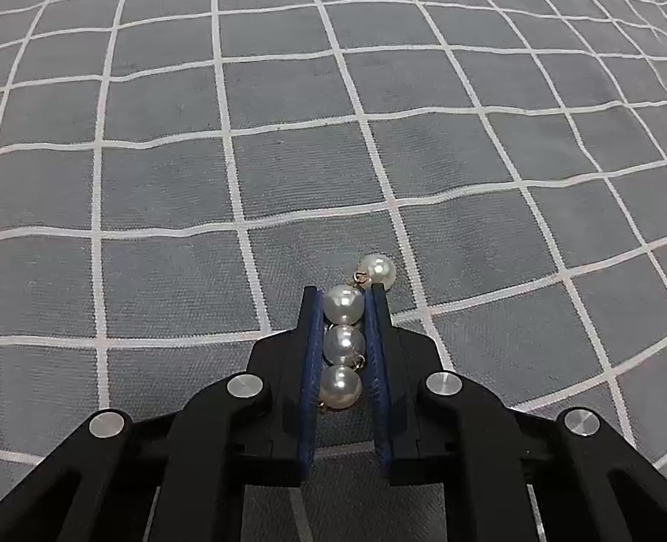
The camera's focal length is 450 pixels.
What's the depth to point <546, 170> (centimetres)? 15.7
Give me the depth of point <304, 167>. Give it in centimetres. 14.8
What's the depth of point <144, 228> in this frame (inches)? 5.3
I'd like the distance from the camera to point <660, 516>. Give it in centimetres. 4.7
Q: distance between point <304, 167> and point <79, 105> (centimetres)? 9.6
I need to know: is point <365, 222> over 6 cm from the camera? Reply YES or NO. YES
